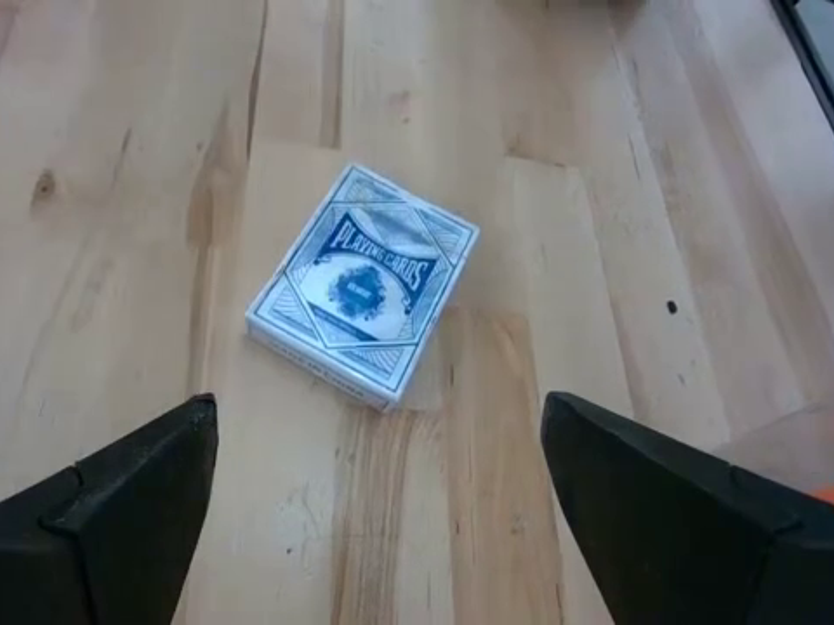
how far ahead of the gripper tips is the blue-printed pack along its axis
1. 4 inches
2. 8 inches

1. 4 inches

